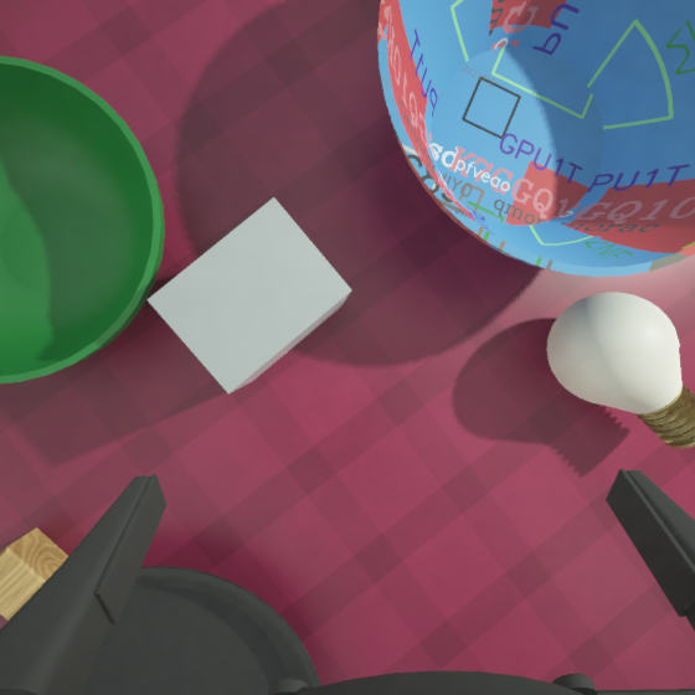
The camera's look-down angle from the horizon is 85°.
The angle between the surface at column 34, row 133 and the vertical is 43°.
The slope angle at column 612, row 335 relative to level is 34°.
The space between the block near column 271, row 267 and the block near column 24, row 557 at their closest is 12.6 centimetres.
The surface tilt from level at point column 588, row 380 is 61°.
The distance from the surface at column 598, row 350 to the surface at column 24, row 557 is 27.4 centimetres.
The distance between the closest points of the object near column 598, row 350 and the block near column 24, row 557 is 25.7 centimetres.
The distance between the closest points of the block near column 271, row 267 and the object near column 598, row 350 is 10.4 centimetres.
